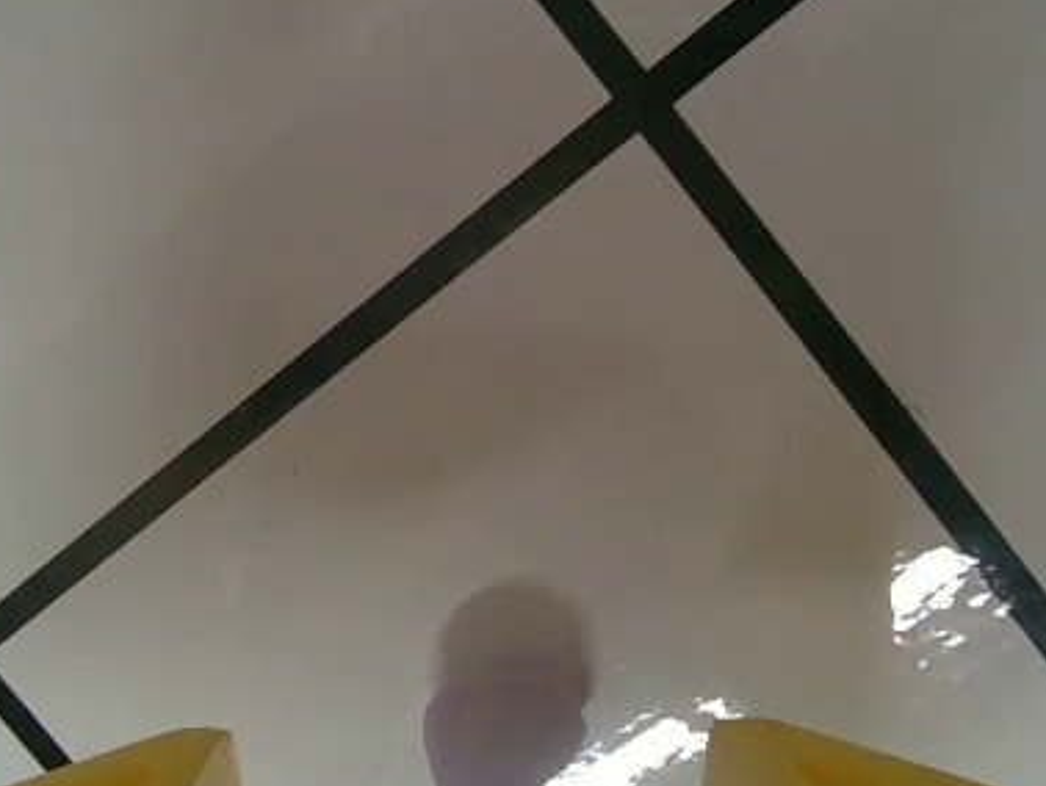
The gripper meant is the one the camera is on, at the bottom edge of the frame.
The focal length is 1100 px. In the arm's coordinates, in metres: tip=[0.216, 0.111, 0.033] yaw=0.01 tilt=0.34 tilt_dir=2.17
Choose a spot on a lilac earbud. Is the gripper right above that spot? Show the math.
Lilac earbud: at (507, 726)
Going straight down, the gripper lands at: (514, 656)
Offset right in the picture ≈ 0.000 m
Offset up in the picture ≈ -0.006 m
Picture right, in the arm's axes = (cos(yaw), sin(yaw)) = (cos(0.01), sin(0.01)) = (1.000, 0.010)
Picture up, in the arm's axes = (-sin(yaw), cos(yaw)) = (-0.010, 1.000)
Move = offset right × picture right + offset up × picture up = 0.000 × (1.000, 0.010) + (-0.006) × (-0.010, 1.000) = (0.000, -0.006) m
Goal = tip + move = (0.216, 0.111) + (0.000, -0.006) = (0.216, 0.105) m
Length of the move = √(0.000² + (-0.006)²) = 0.006 m
Lined up (within 0.02 m)? 0.006 < 0.02, so yes
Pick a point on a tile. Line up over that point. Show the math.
Tile: at (1030, 142)
Going straight down, the gripper lands at: (514, 656)
Offset right in the picture ≈ 0.049 m
Offset up in the picture ≈ 0.053 m
Picture right, in the arm's axes = (cos(yaw), sin(yaw)) = (cos(0.01), sin(0.01)) = (1.000, 0.010)
Picture up, in the arm's axes = (-sin(yaw), cos(yaw)) = (-0.010, 1.000)
Move = offset right × picture right + offset up × picture up = 0.049 × (1.000, 0.010) + 0.053 × (-0.010, 1.000) = (0.048, 0.053) m
Goal = tip + move = (0.216, 0.111) + (0.048, 0.053) = (0.264, 0.164) m
Length of the move = √(0.048² + 0.053²) = 0.072 m
Lined up to begin with (within 0.02 m)? 0.072 ≥ 0.02, so no
